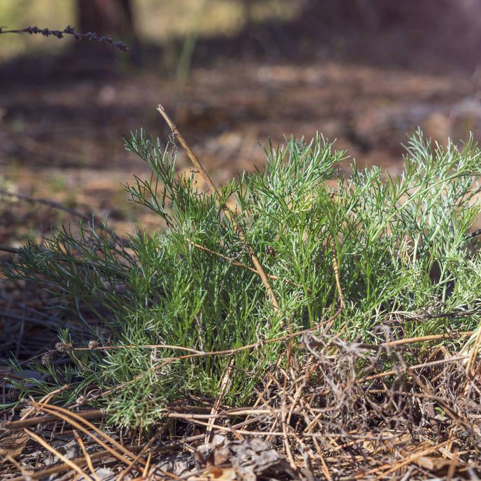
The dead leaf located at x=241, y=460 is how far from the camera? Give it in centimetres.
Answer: Around 50.6 centimetres.
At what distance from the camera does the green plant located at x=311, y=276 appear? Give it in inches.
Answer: The camera is 22.0 inches from the green plant located at x=311, y=276.
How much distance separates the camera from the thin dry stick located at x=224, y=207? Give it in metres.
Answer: The depth is 0.564 metres.
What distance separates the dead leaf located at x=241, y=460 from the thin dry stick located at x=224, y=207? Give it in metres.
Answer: Close to 0.149 metres.
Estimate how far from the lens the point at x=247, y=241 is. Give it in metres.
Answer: Looks like 0.576 metres.
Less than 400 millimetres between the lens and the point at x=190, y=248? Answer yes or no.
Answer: No
